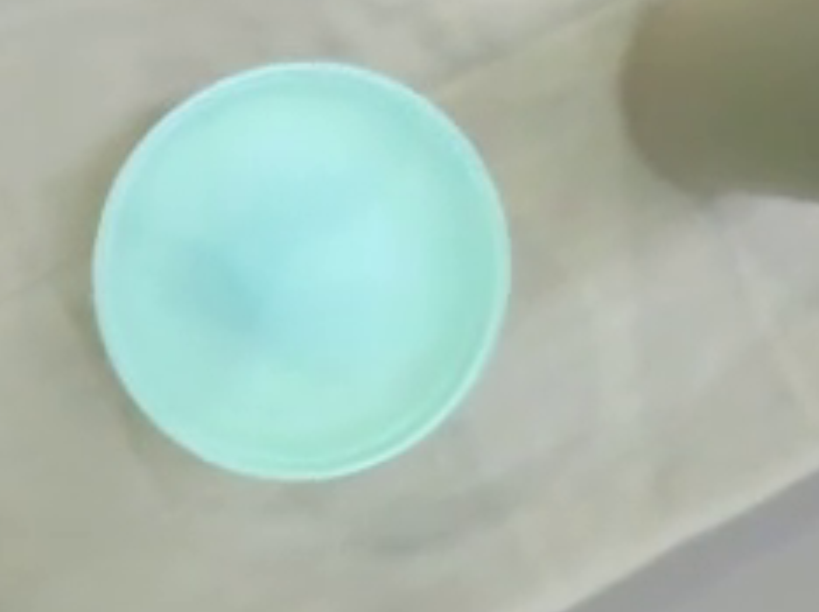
To pick up the light blue bowl seen at x=302, y=236, how wide is it across? No need to be exact.
12 cm
